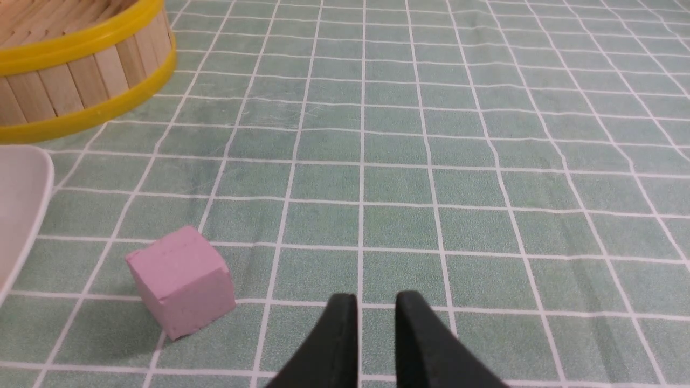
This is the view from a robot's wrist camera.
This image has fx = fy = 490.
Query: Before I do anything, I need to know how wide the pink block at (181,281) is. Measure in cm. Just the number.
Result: 4.3
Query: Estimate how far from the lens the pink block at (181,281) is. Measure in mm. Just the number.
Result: 221
